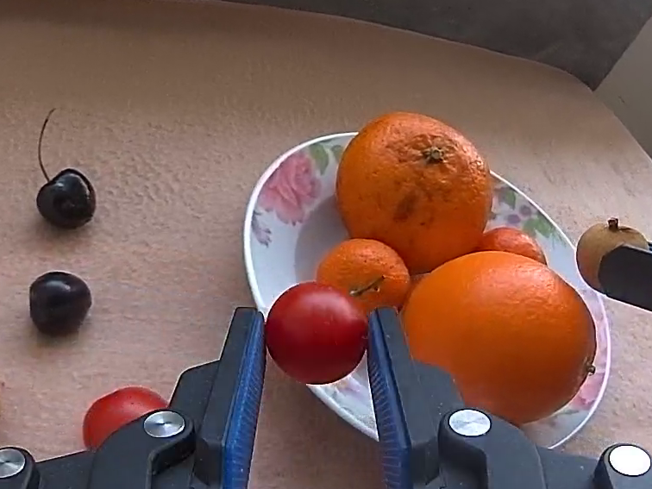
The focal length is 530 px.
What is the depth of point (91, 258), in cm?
20.3
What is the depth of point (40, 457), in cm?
13.9
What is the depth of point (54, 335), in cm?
17.1
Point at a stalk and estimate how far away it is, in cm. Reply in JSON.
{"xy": [42, 147], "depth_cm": 23.3}
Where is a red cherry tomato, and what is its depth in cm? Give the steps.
Pixel: (315, 332)
Endpoints: (279, 296), (352, 369)
Apparent size = √((352 − 279)² + (369 − 296)²) = 103 px
Actual size ≈ 2.4 cm
Depth = focal length × actual size ÷ apparent size = 530 × 2.4 ÷ 103 = 12.3 cm
